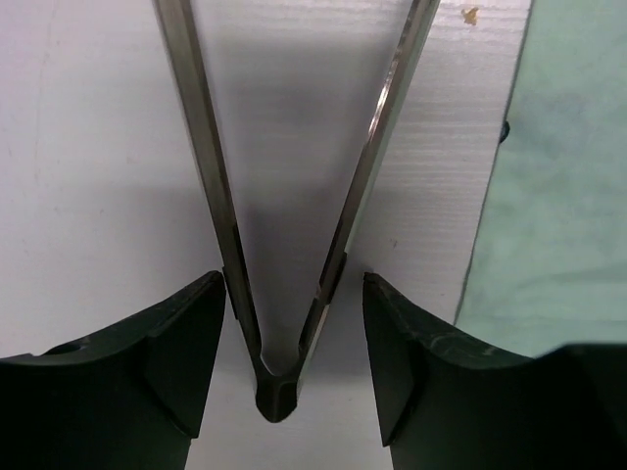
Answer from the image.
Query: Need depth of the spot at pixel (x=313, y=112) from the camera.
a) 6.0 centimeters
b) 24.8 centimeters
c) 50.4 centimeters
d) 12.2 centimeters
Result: d)
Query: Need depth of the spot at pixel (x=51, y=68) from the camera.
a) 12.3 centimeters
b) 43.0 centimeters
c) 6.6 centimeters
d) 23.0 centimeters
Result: a)
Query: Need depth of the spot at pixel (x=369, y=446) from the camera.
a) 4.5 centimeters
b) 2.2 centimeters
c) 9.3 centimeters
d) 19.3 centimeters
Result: d)
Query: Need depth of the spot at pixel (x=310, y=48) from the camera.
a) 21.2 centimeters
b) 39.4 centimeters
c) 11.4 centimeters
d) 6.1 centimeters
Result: c)
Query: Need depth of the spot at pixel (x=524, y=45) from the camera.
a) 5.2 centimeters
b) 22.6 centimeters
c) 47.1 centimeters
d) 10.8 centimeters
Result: d)
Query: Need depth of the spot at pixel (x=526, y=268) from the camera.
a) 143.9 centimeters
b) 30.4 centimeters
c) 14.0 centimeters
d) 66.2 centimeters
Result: c)
